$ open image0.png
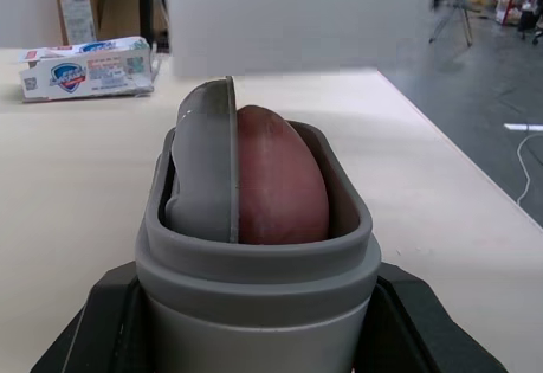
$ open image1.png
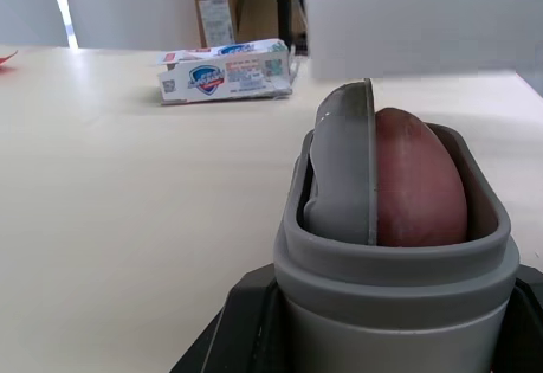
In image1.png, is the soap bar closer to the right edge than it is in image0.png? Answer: yes
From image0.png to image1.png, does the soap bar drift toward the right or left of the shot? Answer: right
